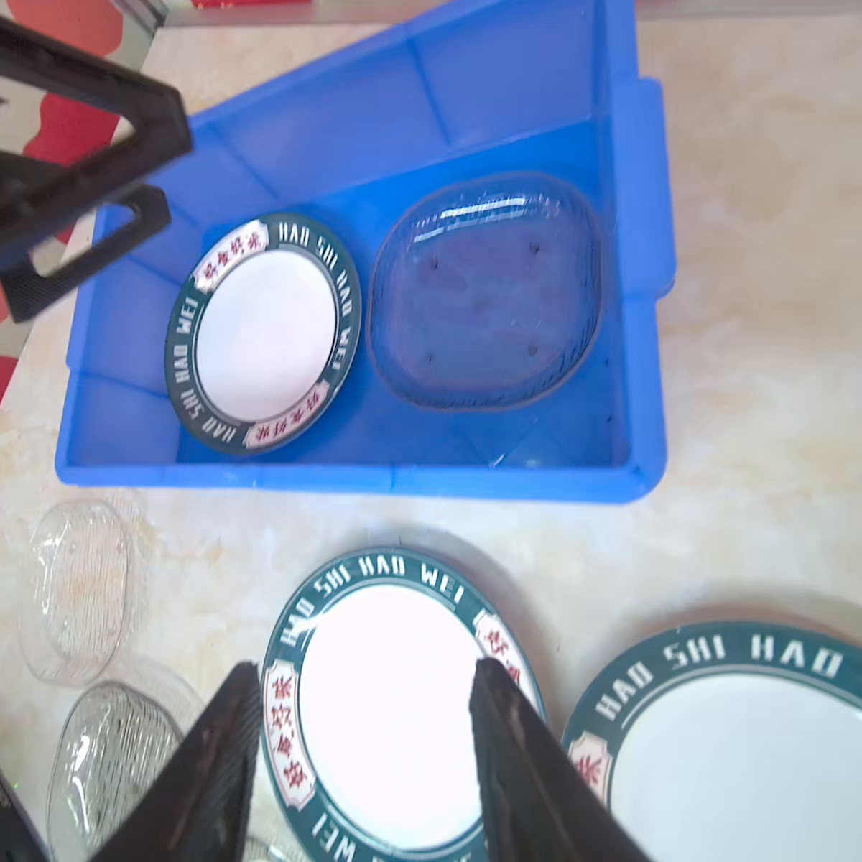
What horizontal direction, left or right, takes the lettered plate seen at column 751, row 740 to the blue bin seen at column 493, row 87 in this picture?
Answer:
Left.
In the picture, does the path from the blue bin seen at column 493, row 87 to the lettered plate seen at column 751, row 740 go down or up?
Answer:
Down.
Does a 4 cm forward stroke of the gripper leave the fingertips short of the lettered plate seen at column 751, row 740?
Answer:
Yes.
